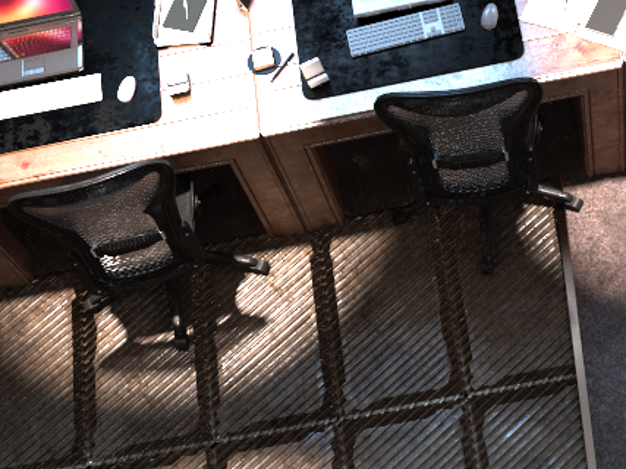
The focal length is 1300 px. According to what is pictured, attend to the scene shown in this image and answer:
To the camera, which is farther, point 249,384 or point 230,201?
point 230,201

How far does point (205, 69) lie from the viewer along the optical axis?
16.9 feet

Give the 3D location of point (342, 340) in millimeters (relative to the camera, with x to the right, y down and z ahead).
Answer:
(118, 431, 5297)

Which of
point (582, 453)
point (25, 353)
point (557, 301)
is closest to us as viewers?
point (582, 453)

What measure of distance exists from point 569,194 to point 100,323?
203 cm

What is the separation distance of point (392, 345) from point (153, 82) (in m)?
1.37

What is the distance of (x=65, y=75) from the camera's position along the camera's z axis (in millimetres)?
5288

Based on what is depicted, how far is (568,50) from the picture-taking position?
4.83m

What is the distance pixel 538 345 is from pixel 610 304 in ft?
1.09

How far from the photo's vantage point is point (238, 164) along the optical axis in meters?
5.12

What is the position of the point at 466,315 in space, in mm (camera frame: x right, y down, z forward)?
(619, 326, 5219)

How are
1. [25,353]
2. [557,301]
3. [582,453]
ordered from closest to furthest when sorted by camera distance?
[582,453] < [557,301] < [25,353]

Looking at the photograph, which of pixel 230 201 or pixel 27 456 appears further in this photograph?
pixel 230 201

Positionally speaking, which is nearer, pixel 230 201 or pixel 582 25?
pixel 582 25

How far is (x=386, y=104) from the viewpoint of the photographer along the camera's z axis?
15.0ft

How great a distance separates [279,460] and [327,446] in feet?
0.65

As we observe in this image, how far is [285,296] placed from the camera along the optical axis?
546 cm

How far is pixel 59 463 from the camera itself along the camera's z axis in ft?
17.5

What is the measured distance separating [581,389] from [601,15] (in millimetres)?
1414

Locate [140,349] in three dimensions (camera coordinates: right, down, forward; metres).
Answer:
(-0.71, 0.48, 5.49)

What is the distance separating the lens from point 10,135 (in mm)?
5204

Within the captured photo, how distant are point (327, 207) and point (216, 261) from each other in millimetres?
518

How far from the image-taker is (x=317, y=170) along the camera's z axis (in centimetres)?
519
